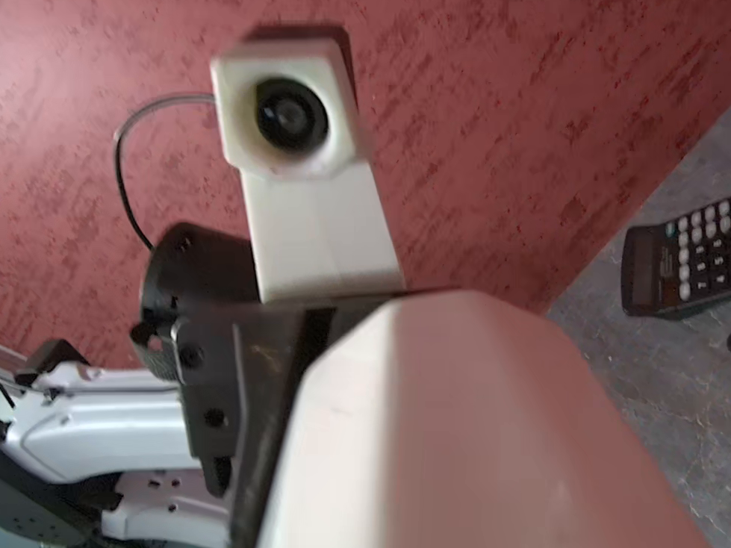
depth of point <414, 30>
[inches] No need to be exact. The camera is 23 in from point <414, 30>.
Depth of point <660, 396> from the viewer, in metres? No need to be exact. I'd say 0.42 m.
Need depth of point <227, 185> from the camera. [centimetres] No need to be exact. Roughly 67 cm.
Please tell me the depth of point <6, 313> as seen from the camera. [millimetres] That's 741 mm.
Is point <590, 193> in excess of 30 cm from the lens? yes
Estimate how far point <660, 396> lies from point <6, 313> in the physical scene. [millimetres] Looks like 771 mm.
